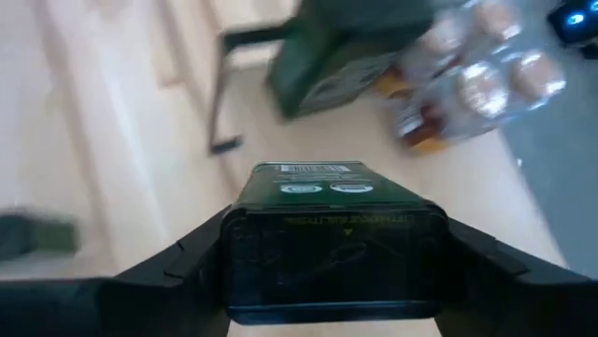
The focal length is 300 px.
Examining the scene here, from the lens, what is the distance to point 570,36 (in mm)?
1990

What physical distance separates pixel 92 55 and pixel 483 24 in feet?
1.113

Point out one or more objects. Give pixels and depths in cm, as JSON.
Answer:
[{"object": "dark green tin", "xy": [329, 247], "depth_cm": 7.5}]

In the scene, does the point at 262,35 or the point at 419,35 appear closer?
the point at 419,35

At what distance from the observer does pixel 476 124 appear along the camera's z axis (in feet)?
0.532

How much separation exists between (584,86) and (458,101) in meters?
2.592

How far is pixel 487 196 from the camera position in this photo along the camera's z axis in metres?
0.220

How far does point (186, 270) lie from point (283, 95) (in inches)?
4.78

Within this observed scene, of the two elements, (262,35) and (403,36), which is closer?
(403,36)

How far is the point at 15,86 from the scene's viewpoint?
0.274m

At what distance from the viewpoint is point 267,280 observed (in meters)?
0.075

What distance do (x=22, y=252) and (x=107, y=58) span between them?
20.5 centimetres

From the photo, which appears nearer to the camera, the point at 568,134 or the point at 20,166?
the point at 20,166

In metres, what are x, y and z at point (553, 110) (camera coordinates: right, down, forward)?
(1.531, -0.345, 1.807)

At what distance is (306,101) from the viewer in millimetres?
162

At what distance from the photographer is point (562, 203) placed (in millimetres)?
1613

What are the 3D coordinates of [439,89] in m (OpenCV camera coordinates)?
(0.079, -0.044, 0.169)

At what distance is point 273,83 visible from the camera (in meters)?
0.173
